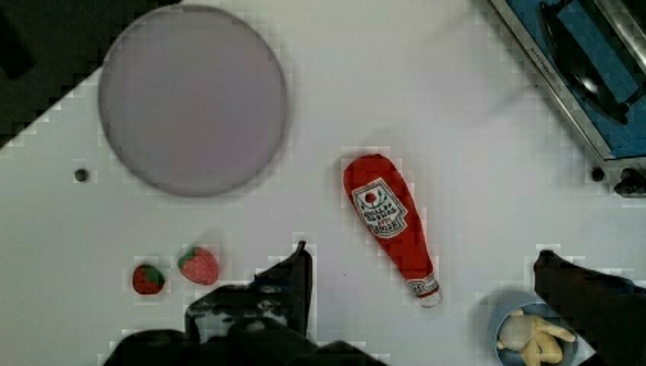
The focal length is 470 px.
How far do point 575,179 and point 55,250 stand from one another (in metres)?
0.673

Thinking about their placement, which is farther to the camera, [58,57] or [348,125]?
[58,57]

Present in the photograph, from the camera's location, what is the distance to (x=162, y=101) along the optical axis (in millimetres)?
573

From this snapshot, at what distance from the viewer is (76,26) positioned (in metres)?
1.153

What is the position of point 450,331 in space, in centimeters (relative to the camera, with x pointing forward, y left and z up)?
(61.2, -15.6, -19.9)

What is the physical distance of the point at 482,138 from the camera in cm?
60.7

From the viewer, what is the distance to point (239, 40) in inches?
21.88

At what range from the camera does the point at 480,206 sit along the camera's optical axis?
607 millimetres

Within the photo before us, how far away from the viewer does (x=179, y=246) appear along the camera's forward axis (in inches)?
23.88

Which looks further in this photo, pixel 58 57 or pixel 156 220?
pixel 58 57

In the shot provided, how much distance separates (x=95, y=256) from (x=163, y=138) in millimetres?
180

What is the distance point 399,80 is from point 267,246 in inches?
10.71

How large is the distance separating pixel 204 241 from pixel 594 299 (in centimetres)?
52.3

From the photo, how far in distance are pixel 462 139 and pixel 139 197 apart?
0.422 metres

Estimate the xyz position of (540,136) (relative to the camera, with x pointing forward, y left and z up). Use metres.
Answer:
(0.608, -0.270, 0.053)

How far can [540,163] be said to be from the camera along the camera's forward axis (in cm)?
61.0

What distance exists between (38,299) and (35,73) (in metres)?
0.780

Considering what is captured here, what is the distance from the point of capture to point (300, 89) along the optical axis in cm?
58.9

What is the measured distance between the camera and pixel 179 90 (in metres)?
0.573

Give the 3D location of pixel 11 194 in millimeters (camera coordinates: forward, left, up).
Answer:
(591, 401, -21)
